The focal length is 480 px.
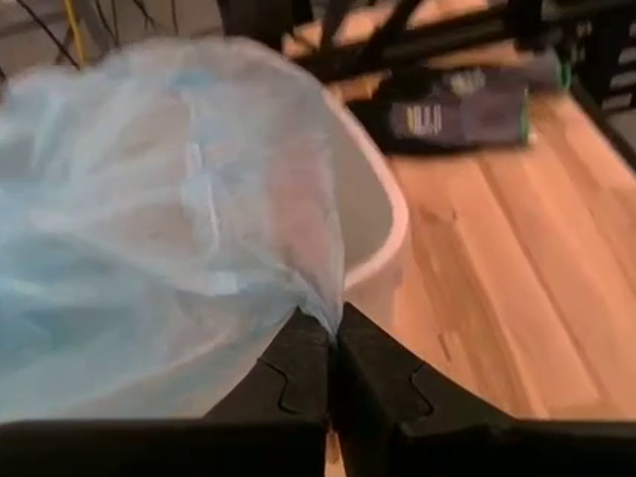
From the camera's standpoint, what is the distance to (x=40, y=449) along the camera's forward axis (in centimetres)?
3.3

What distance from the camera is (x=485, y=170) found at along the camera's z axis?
0.563 meters

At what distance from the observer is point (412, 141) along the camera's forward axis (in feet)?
1.949

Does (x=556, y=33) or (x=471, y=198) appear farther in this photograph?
(x=556, y=33)

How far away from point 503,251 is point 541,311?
0.236 feet

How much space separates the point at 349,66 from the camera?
69.0cm

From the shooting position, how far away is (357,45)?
0.709m

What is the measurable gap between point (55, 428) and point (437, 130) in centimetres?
59.9

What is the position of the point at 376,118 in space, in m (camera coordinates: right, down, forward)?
(0.074, -0.154, 0.622)

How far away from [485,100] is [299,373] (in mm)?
592

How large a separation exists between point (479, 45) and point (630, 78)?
256 millimetres

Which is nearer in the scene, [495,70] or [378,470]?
[378,470]

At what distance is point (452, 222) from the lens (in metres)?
0.525

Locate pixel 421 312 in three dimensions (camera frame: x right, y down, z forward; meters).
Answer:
(0.097, 0.071, 0.465)

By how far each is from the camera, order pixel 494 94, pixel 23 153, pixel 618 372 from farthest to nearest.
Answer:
pixel 494 94
pixel 618 372
pixel 23 153

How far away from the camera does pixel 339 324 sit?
91 millimetres

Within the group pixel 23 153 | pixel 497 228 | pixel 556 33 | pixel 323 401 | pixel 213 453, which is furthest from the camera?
pixel 556 33

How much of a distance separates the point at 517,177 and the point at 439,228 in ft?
0.365

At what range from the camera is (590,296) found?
448 mm

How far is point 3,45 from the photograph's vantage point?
267.9 cm

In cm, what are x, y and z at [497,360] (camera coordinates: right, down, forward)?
(15.4, 10.6, 42.5)

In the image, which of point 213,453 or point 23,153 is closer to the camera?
point 213,453

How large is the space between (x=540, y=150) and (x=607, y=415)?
0.302 metres
